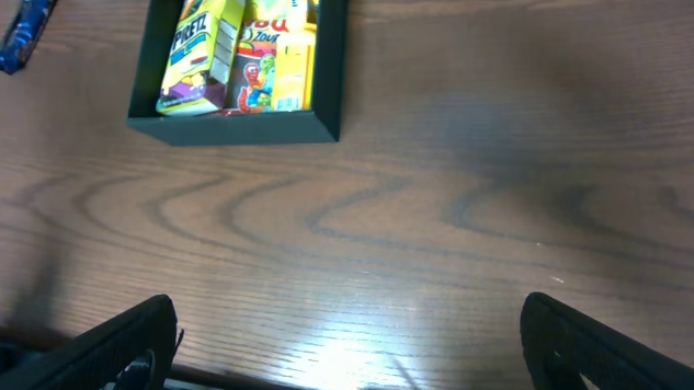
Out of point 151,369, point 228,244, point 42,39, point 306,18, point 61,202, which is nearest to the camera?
point 151,369

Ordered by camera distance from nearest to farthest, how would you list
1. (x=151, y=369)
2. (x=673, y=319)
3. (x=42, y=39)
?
(x=151, y=369)
(x=673, y=319)
(x=42, y=39)

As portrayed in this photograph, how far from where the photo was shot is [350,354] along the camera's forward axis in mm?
328

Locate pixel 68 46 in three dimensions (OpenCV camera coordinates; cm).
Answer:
(-39.6, -21.1, 49.5)

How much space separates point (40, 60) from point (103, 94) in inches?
5.60

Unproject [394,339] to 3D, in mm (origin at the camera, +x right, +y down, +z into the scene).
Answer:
(43, 130, 322)

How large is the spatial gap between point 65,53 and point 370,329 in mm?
557

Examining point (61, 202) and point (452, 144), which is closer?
point (452, 144)

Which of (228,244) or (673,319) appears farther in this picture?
(228,244)

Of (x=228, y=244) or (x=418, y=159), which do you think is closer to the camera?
(x=418, y=159)

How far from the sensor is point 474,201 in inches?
12.99

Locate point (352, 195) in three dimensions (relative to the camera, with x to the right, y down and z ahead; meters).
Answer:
(0.006, 0.001, 0.357)

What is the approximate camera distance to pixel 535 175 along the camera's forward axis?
12.69 inches

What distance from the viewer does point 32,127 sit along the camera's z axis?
1.574 feet

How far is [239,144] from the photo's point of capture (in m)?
0.40

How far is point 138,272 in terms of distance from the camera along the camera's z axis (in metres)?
0.40

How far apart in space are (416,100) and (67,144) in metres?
0.45

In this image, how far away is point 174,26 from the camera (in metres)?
0.40

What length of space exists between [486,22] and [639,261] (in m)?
0.26

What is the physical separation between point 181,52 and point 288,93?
14.1cm

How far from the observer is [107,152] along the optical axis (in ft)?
1.45

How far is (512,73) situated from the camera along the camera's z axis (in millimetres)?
345

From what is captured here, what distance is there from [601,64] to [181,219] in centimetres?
45.3
